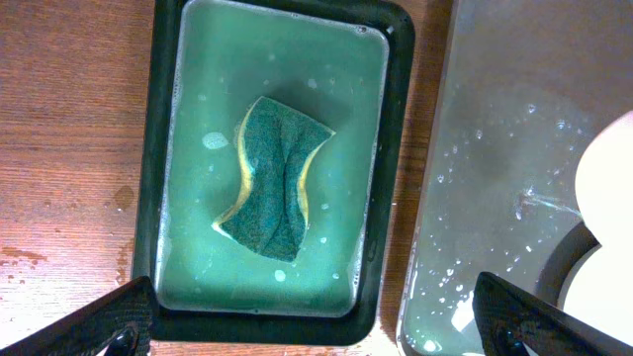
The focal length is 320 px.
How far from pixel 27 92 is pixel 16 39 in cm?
4.0

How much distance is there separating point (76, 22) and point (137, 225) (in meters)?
0.167

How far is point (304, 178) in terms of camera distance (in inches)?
10.33

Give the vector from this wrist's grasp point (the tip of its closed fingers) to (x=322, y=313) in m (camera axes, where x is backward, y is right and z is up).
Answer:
(-0.193, 0.005, -0.088)

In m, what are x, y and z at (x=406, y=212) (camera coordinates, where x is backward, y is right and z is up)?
(-0.298, 0.081, -0.031)

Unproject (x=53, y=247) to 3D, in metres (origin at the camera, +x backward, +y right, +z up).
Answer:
(-0.256, -0.213, -0.055)

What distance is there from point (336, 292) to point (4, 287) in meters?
0.268

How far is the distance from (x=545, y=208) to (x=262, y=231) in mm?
284

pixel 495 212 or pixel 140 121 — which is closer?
pixel 140 121

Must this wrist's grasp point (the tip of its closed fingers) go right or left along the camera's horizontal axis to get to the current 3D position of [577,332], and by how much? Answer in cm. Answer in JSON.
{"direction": "right", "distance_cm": 5.0}

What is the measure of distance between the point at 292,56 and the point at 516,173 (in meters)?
0.245

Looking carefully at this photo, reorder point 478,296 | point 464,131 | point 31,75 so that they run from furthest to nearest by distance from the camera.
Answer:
point 464,131
point 31,75
point 478,296

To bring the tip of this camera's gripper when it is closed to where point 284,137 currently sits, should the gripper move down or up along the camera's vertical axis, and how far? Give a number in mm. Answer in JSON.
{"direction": "up", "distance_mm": 66}

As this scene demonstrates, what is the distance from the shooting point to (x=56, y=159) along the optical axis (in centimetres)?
25.2

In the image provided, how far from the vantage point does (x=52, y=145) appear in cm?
25.1

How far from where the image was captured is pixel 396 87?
272mm

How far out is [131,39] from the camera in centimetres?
25.5

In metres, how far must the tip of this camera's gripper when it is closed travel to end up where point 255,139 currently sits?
0.178

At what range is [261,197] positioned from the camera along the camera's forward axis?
0.841ft

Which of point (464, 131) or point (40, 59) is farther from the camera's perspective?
point (464, 131)

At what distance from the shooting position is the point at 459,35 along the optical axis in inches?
11.94

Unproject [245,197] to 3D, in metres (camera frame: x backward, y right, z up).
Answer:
(-0.256, -0.058, -0.015)

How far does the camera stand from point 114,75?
254 millimetres

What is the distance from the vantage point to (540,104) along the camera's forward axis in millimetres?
319

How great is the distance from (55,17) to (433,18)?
0.314 m

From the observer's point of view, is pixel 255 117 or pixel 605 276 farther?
pixel 605 276

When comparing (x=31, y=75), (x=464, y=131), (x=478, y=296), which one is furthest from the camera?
(x=464, y=131)
